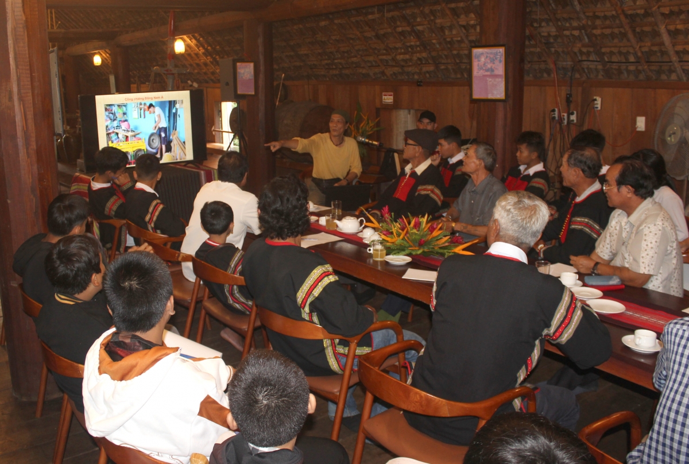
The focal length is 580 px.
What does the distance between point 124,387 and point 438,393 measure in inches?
42.6

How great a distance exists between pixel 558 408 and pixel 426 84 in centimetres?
651

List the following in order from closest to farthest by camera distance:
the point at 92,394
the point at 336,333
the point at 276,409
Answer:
the point at 276,409 < the point at 92,394 < the point at 336,333

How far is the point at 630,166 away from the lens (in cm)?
295

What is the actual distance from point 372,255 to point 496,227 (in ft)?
4.37

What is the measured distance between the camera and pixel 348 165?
644 centimetres

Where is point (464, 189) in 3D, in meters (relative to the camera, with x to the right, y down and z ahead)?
(0.92, -0.33, 4.46)

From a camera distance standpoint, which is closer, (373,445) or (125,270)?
(125,270)

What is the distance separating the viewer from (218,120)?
1370 centimetres

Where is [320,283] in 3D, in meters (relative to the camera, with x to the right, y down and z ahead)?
(-0.10, 0.22, 2.48)

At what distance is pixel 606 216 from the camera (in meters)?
3.47

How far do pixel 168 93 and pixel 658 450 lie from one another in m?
6.11

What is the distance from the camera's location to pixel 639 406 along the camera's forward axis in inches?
126

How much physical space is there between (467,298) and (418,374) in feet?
1.31

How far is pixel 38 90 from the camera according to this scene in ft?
10.4

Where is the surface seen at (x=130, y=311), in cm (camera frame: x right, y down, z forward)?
(-69, 26, 186)

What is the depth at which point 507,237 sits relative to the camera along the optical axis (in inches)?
84.1

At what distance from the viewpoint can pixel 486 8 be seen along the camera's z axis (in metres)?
5.20

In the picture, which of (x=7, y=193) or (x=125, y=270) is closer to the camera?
(x=125, y=270)

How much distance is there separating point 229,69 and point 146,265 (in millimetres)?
7513

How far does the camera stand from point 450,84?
782 cm

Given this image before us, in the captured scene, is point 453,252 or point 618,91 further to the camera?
point 618,91

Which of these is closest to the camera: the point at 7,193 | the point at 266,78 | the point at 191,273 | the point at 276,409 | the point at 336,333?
the point at 276,409
